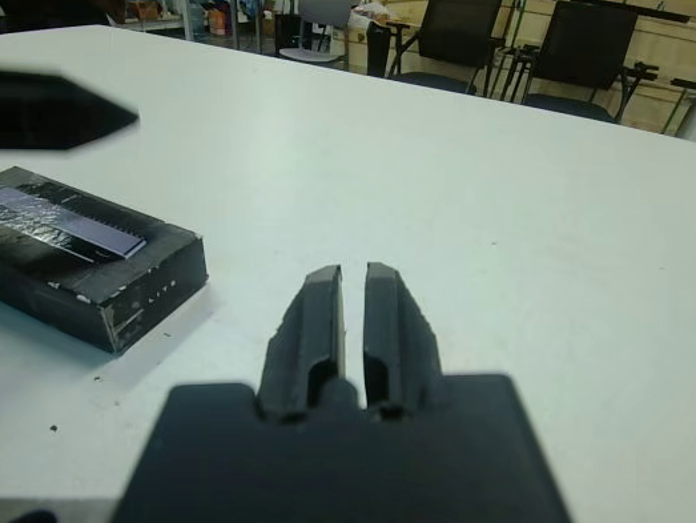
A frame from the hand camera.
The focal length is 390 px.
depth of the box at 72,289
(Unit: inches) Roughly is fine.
6 inches
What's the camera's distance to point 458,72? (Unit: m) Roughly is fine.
2.43 meters
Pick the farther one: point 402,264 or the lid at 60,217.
point 402,264
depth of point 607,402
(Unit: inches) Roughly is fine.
6 inches
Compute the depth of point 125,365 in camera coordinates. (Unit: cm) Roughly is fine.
14 centimeters
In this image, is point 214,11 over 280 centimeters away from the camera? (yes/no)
yes
